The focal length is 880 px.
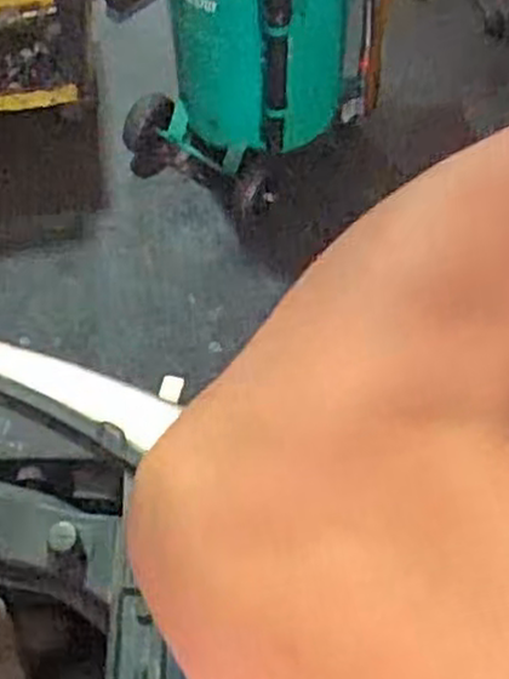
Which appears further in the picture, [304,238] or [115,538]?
[304,238]

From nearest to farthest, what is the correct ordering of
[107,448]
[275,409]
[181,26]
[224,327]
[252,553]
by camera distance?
[252,553] → [275,409] → [107,448] → [181,26] → [224,327]

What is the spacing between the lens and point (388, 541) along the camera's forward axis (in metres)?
0.192

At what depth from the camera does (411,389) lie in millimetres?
217

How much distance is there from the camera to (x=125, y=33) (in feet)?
7.792

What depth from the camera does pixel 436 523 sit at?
19.2cm

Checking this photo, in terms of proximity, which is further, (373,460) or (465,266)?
(465,266)

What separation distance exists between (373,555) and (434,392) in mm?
45

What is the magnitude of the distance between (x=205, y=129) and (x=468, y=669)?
1947mm

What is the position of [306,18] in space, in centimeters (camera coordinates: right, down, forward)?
(10.6, -65.1, 176.2)

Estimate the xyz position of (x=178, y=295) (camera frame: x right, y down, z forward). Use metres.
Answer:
(-0.164, -0.096, 1.892)

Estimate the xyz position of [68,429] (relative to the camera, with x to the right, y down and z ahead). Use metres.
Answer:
(-0.137, 0.067, 0.647)

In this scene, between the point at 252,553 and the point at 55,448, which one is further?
the point at 55,448

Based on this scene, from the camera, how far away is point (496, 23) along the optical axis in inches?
94.59

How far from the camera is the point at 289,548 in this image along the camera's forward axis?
0.200m

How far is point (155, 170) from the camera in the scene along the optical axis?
6.867 ft

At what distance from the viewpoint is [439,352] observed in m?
0.225

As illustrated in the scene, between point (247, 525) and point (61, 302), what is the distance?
1.685m

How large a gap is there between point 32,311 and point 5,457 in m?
1.227

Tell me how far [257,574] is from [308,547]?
0.013m

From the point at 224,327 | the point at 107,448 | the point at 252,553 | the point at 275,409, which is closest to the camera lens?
the point at 252,553

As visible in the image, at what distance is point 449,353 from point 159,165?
6.313 feet

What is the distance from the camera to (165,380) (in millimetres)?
1783
